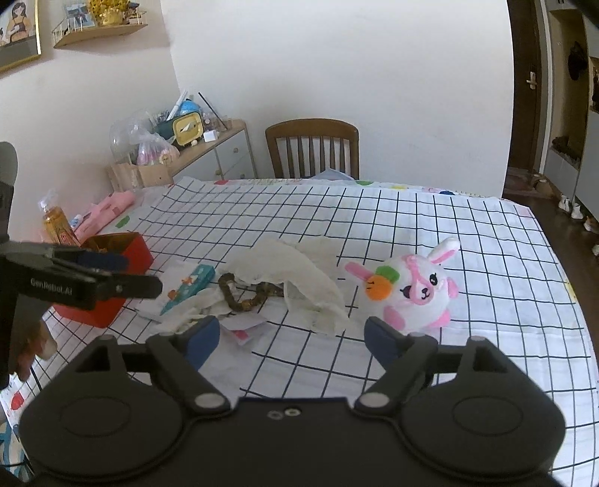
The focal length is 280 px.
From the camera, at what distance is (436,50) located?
79.0cm

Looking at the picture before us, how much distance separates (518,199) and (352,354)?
2.389 m

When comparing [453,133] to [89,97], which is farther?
[453,133]

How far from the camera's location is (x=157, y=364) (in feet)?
0.237

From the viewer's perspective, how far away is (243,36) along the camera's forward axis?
966mm

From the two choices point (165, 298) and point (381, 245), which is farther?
point (381, 245)

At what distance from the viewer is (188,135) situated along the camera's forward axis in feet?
3.530

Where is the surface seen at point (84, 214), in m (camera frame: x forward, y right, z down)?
(0.814, -0.778, -0.154)

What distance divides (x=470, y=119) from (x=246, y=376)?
1.264 meters

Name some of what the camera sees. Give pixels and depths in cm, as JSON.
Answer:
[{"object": "red box", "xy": [138, 254], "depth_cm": 45.1}, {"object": "side cabinet", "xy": [209, 154], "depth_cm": 102.6}, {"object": "teal packet", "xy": [189, 283], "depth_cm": 38.9}, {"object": "wooden chair", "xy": [309, 148], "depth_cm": 120.7}, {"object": "checked tablecloth", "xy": [430, 217], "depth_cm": 46.1}, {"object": "crumpled white cloth", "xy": [295, 274], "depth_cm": 32.9}]

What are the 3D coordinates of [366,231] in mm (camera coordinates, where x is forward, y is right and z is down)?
(458, 122, -41)

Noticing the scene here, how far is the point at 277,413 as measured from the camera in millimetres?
53

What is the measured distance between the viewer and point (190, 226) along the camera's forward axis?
0.570 meters

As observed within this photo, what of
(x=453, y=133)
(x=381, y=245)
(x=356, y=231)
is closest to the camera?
(x=381, y=245)

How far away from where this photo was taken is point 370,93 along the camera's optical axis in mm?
1013

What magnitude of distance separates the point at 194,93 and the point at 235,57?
30.7 centimetres

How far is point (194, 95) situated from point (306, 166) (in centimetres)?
71.4

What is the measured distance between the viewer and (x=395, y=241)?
1.402ft
